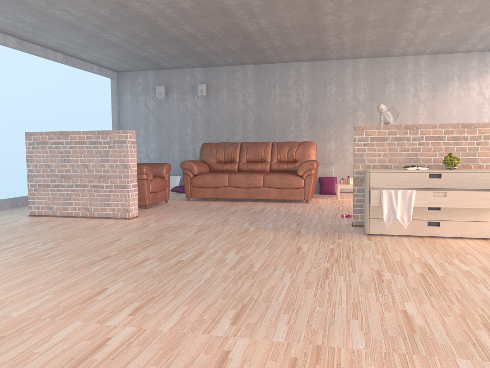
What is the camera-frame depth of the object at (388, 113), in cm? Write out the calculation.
Edge pixels: (378, 111), (399, 111)
True size across the view ≈ 22.2 cm
Size in pixels = 399 − 378 = 21 px
Focal length ≈ 420 px
Distance from the camera = focal length × true size / size in pixels = 420 × 22.2 / 21 = 444.0 cm
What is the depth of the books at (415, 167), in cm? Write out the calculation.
Edge pixels: (402, 167), (428, 167)
True size across the view ≈ 24.2 cm
Size in pixels = 428 − 402 = 26 px
Distance from the camera = focal length × true size / size in pixels = 420 × 24.2 / 26 = 390.9 cm
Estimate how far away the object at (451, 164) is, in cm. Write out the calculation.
Edge pixels: (442, 161), (460, 161)
True size across the view ≈ 17.5 cm
Size in pixels = 460 − 442 = 18 px
Distance from the camera = focal length × true size / size in pixels = 420 × 17.5 / 18 = 408.3 cm
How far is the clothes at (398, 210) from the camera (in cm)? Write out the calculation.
Edge pixels: (404, 189), (404, 228)
True size across the view ≈ 33.5 cm
Size in pixels = 228 − 189 = 39 px
Distance from the camera = focal length × true size / size in pixels = 420 × 33.5 / 39 = 360.8 cm
